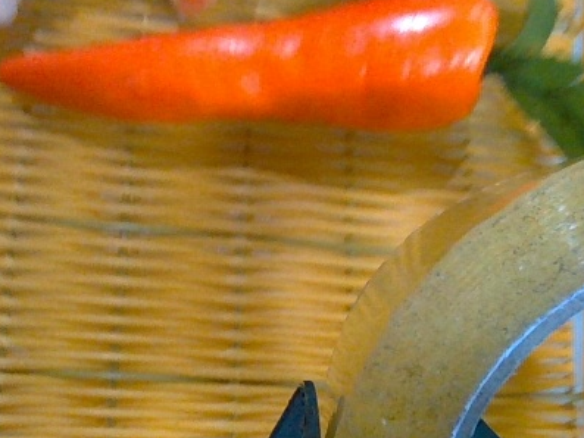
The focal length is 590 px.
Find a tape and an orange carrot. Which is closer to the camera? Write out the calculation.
Tape: at (509, 277), depth: about 7.3 cm
Orange carrot: at (275, 58), depth: about 16.1 cm
Depths: 7.3 < 16.1
Answer: tape
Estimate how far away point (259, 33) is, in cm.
16.2
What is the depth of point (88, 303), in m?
0.174
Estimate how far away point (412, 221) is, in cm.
19.0
